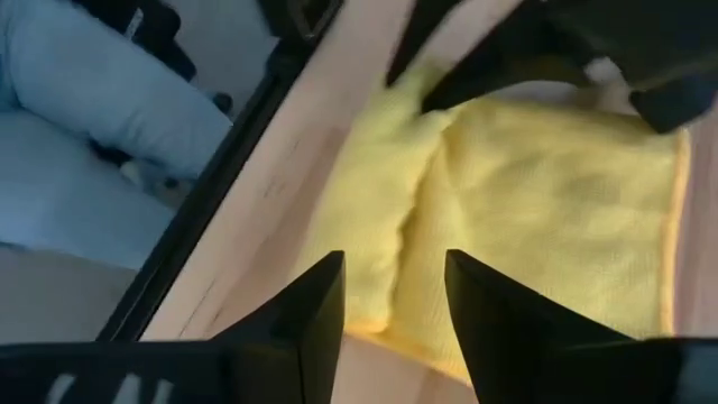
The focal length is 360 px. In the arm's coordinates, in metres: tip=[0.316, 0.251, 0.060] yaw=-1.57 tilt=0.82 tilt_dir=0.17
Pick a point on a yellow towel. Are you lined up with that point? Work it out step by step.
Yellow towel: pixel (534, 185)
Going straight down, the gripper lands at: (408, 300)
Gap right in the image ≈ 0.063 m
Gap up in the image ≈ 0.052 m
Image right, in the arm's axes = (cos(yaw), sin(yaw)) = (cos(-1.57), sin(-1.57)) = (0.001, -1.000)
Image up, in the arm's axes = (-sin(yaw), cos(yaw)) = (1.000, 0.001)
Move = gap right × image right + gap up × image up = 0.063 × (0.001, -1.000) + 0.052 × (1.000, 0.001) = (0.052, -0.063) m
Goal = tip + move = (0.316, 0.251) + (0.052, -0.063) = (0.368, 0.188) m
Distance to move = √(0.052² + (-0.063)²) = 0.082 m
Lined up (within 0.02 m)? 0.082 ≥ 0.02, so no
